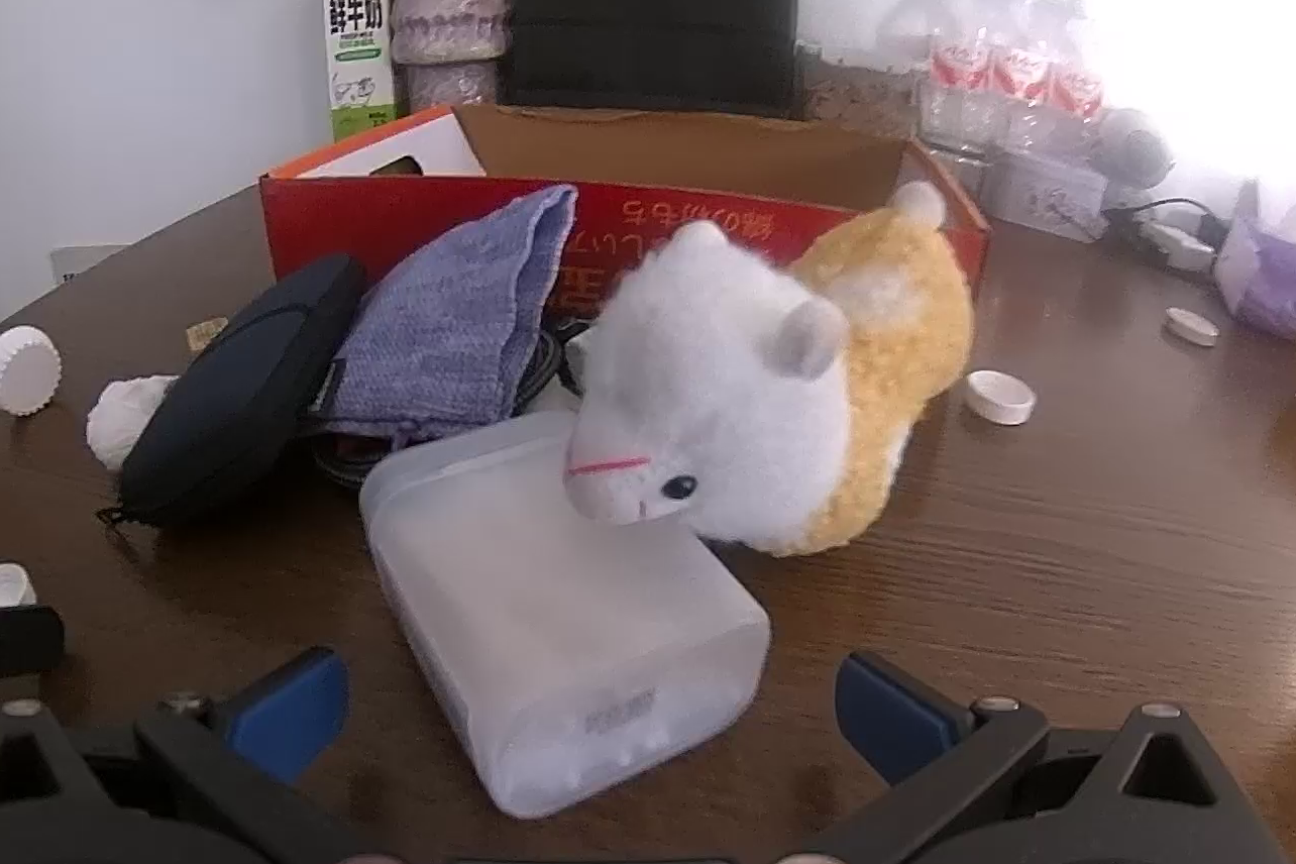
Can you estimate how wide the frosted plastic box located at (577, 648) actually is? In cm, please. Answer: 6.6cm.
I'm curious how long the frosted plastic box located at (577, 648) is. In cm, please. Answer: 9.2cm.
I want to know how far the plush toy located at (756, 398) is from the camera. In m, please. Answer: 0.145m.
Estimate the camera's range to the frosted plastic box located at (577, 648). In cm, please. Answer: 14.5cm.
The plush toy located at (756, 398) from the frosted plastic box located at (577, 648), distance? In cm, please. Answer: 6.0cm.
